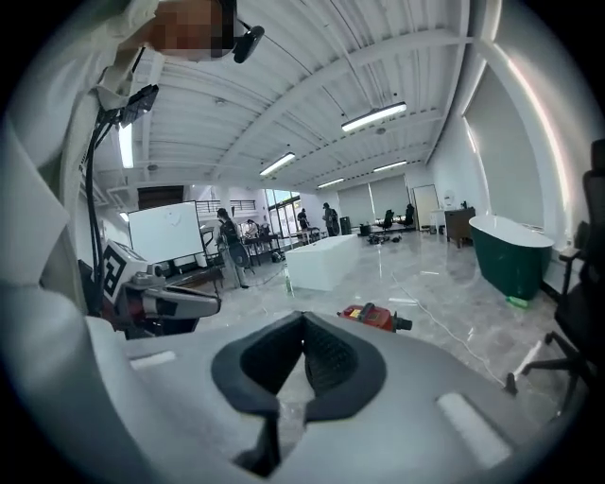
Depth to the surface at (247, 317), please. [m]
Around 1.51 meters.
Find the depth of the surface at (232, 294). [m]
I'd say 2.23 meters.
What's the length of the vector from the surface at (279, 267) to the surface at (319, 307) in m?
Estimated: 2.14 meters.
